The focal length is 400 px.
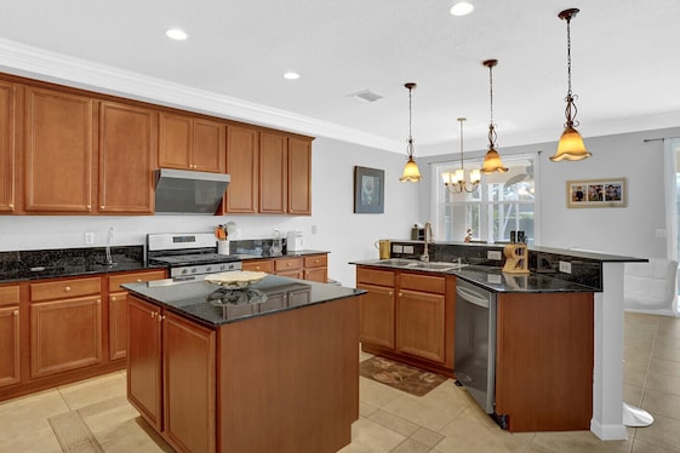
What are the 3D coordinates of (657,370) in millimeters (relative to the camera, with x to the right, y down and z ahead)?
(2772, 1256, 3464)

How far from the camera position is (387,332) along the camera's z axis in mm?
3656

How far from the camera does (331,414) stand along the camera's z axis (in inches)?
85.0

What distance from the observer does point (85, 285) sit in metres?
3.19

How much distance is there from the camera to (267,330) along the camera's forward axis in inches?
73.2

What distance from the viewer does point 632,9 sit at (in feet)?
8.81

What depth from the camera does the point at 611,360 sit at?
2374mm

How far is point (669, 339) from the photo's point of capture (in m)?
4.28

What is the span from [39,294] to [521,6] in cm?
394

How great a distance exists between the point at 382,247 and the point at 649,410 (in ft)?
8.30

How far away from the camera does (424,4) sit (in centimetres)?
262

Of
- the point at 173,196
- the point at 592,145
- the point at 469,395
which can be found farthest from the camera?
the point at 592,145

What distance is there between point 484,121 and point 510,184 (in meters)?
1.57

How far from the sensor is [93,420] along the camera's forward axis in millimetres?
2563

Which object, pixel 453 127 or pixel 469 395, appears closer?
pixel 469 395

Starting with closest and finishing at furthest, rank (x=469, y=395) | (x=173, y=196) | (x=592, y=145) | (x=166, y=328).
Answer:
(x=166, y=328) < (x=469, y=395) < (x=173, y=196) < (x=592, y=145)

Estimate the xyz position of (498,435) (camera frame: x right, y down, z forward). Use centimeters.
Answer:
(97, 128, 242)

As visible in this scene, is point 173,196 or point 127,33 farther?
point 173,196

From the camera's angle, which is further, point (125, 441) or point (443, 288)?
point (443, 288)

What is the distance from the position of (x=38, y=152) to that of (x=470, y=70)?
3761 millimetres

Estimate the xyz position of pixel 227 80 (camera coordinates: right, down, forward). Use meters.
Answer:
(-1.12, -1.44, 4.02)

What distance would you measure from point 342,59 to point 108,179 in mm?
2330

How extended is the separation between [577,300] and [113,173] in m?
3.82
